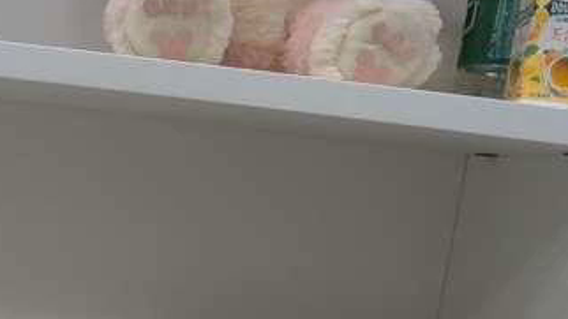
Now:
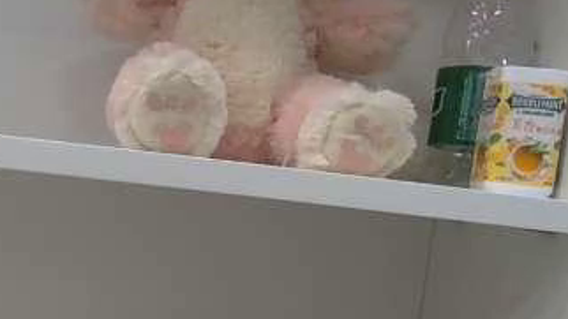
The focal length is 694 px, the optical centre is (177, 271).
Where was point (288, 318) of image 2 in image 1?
[306, 262]
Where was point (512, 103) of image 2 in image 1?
[551, 9]
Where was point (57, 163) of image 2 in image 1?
[43, 69]
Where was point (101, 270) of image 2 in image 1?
[111, 209]
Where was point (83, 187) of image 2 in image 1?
[93, 121]
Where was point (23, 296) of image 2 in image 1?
[31, 235]
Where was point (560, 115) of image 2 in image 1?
out of view
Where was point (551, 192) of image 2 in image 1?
out of view
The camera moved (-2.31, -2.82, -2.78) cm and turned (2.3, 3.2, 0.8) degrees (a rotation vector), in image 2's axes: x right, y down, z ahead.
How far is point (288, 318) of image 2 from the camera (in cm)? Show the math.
Match in image 1: (306, 262)
Lens distortion: small
Corrected for the turn = (306, 262) rotated by (-2.3, -3.2, -0.8) degrees = (266, 288)
Parallax in y = 288 − 318 = -30 px
Pixels from centre = 288 − 271 = 17 px
Depth = (focal length × move down − pixels from centre × move ahead) ÷ parallax = (694 × (-2.82) − 17 × (-2.78)) ÷ (-30) = (-1957.08 − (-47.26)) ÷ (-30) = -1909.82 ÷ (-30) = 63.7 cm
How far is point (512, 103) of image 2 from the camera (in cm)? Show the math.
Match in image 1: (551, 9)
Lens distortion: small
Corrected for the turn = (551, 9) rotated by (-2.3, -3.2, -0.8) degrees = (494, 42)
Parallax in y = 42 − 103 = -61 px
Pixels from centre = 42 − 271 = -229 px
Depth = (focal length × move down − pixels from centre × move ahead) ÷ parallax = (694 × (-2.82) − (-229) × (-2.78)) ÷ (-61) = (-1957.08 − 636.62) ÷ (-61) = -2593.7 ÷ (-61) = 42.5 cm
